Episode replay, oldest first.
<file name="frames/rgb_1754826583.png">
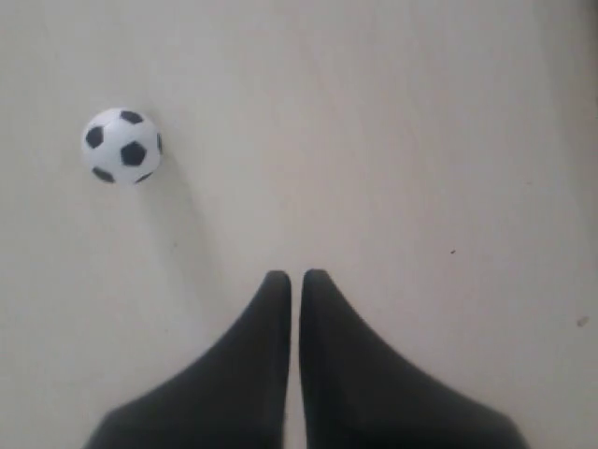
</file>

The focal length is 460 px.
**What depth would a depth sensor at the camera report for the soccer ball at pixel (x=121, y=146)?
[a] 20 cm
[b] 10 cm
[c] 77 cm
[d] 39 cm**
a

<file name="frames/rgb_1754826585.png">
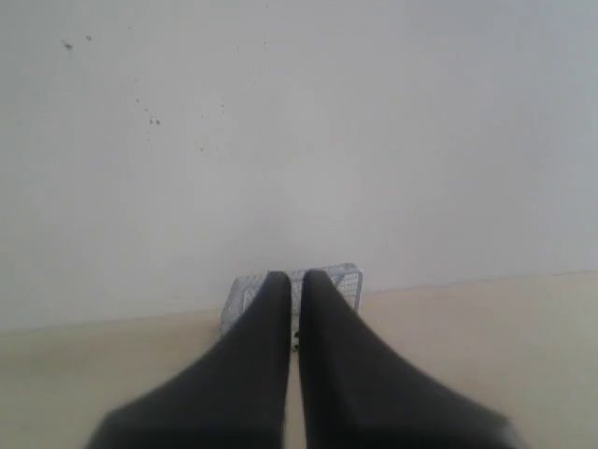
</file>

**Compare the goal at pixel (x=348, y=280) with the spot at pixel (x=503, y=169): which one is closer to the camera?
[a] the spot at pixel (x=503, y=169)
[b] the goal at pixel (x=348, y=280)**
b

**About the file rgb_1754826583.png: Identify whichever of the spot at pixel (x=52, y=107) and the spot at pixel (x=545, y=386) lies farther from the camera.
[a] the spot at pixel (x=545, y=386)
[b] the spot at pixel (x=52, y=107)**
b

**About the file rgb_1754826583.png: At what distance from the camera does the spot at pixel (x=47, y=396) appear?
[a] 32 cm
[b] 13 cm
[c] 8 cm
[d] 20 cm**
a

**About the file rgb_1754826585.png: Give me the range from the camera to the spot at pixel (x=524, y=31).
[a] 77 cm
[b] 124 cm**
a

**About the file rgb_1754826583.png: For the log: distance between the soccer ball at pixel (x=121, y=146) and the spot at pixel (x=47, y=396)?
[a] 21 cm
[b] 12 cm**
a

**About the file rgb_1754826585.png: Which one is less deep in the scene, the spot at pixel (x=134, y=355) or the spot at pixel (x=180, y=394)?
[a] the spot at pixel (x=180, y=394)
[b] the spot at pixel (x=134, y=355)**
a

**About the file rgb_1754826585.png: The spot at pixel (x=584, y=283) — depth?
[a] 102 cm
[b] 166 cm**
a

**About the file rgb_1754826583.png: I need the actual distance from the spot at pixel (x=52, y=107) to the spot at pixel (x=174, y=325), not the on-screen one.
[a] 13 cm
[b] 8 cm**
a

